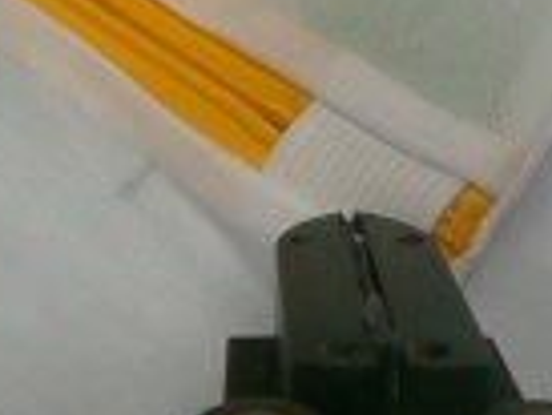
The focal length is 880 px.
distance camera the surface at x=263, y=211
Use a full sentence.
The surface at x=263, y=211 lies at roughly 12cm from the camera.

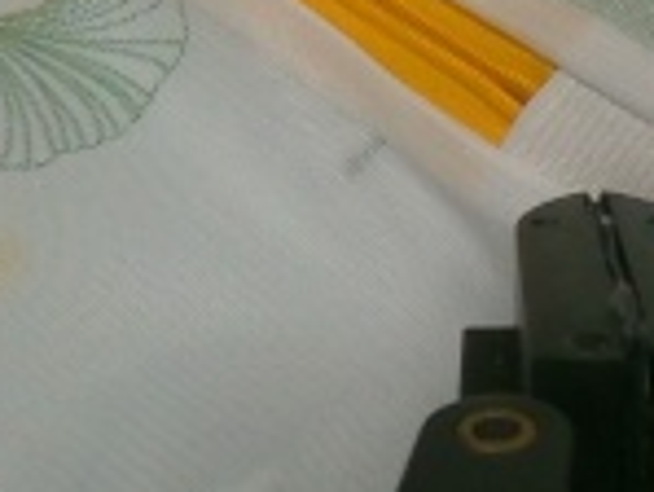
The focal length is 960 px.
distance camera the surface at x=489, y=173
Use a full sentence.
The surface at x=489, y=173 lies at roughly 12cm from the camera.

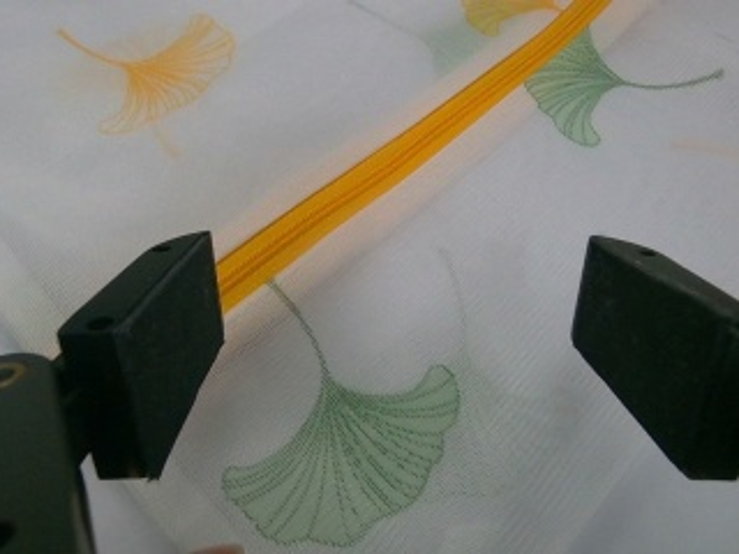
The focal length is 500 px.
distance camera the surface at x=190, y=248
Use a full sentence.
The surface at x=190, y=248 lies at roughly 9cm from the camera.

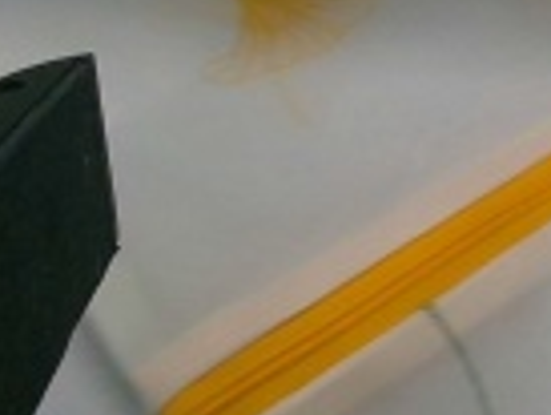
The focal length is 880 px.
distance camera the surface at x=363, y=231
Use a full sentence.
The surface at x=363, y=231 lies at roughly 18cm from the camera.

